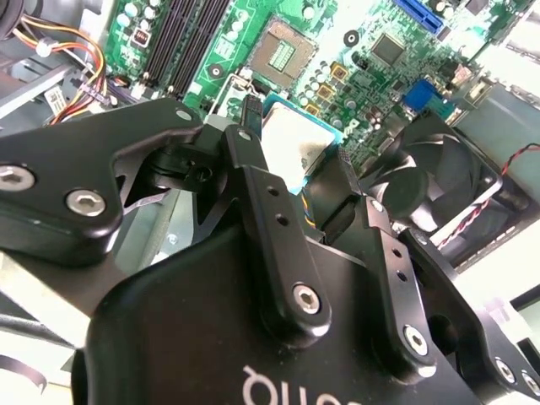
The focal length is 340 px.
Find the distance between the surface at (337, 18) and the camera. Reply in plain English.
Somewhere near 240 mm.
how far away is the surface at (340, 163) from the camera in this shot
Reply in plain English.
It's 146 mm away.
What's the camera's distance to the surface at (513, 155)? Reply in plain English.
The surface at (513, 155) sits about 177 mm away.
What is the depth value of the surface at (264, 273)? Reply in plain English.
The surface at (264, 273) sits about 70 mm away.
